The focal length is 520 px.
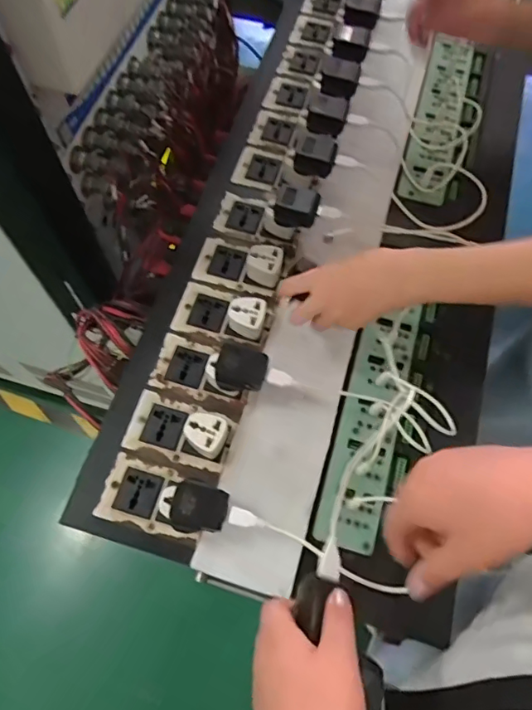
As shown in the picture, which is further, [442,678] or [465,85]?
[465,85]

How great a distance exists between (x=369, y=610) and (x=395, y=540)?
0.135 meters

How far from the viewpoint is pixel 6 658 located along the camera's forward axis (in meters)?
1.146

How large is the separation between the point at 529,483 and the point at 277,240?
0.411m

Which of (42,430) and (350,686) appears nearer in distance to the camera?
(350,686)

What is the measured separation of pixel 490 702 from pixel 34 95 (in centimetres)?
64.3

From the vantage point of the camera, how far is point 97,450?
520 millimetres

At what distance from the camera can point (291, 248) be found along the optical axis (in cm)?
61.7

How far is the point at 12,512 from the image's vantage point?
140.0 cm

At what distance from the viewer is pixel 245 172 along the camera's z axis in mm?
667

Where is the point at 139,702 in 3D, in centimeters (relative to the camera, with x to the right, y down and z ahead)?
(-28.3, 77.7, 116.4)

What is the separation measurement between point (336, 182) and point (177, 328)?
10.51 inches

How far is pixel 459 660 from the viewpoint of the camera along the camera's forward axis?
0.402 meters

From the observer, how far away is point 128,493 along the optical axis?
503 millimetres

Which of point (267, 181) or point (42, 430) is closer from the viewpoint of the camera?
point (267, 181)

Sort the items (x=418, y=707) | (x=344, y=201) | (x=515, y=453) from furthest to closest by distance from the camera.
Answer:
(x=344, y=201)
(x=418, y=707)
(x=515, y=453)

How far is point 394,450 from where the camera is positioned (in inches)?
20.90

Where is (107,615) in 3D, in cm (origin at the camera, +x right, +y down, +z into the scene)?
(-39.5, 64.9, 129.3)

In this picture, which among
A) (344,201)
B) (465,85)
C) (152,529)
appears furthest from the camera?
(465,85)

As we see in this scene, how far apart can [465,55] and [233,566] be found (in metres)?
0.751

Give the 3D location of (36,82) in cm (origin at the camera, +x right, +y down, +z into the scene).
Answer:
(-22.1, -26.2, 50.0)

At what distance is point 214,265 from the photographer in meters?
0.612

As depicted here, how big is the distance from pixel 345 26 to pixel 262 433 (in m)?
0.586
